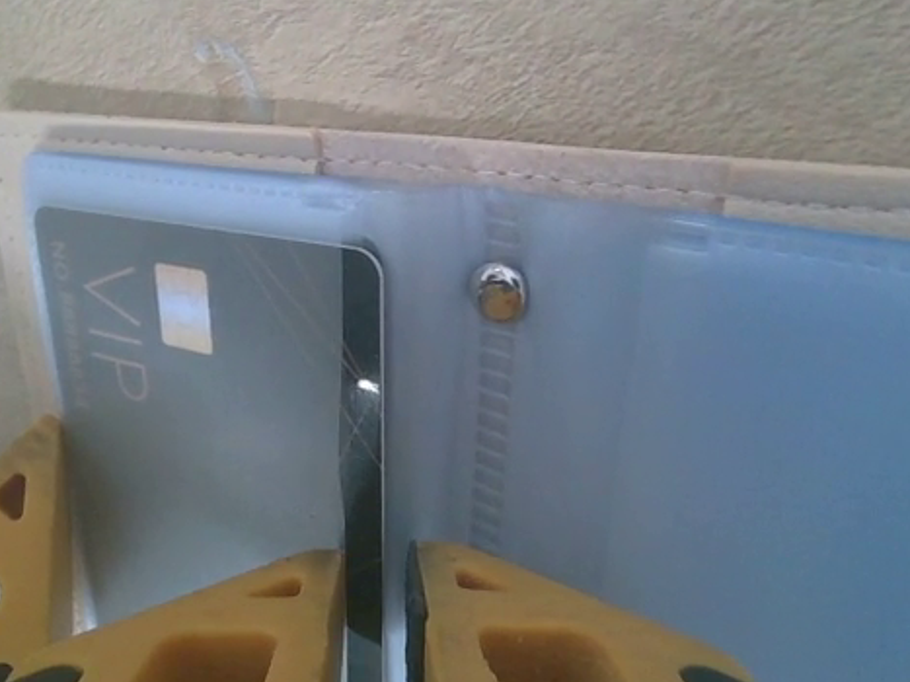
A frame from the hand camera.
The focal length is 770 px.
(1) Put a dot at the midpoint of the dark grey VIP credit card at 205,427 and the metal snap: is the metal snap to the dot's left or right?
Solution: right
(2) If we want the metal snap and the dark grey VIP credit card at 205,427 less likely to touch, which way should the metal snap be nudged sideways in the picture, left or right?
Solution: right
(3) If the photo is rotated 90 degrees clockwise, which ends up farther left: the dark grey VIP credit card at 205,427 or the metal snap?
Solution: the dark grey VIP credit card
